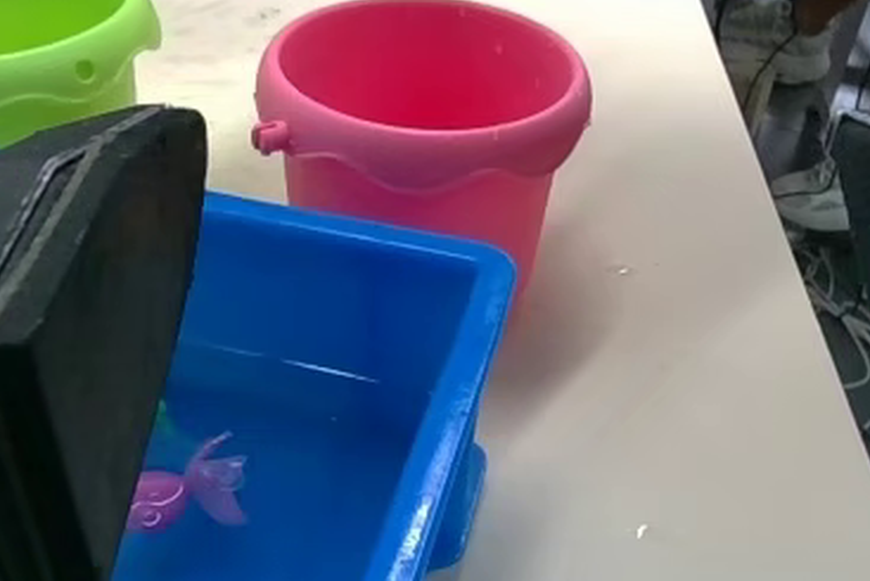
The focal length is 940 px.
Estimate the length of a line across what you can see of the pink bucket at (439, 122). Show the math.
True span ≈ 10.4 cm
Opposite edges: (264, 59), (559, 165)
Span in pixels = sqrt((559 - 264)^2 + (165 - 59)^2) = 313 px
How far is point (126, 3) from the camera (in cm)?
34.2
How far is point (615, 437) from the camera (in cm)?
31.0
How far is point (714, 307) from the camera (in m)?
0.38
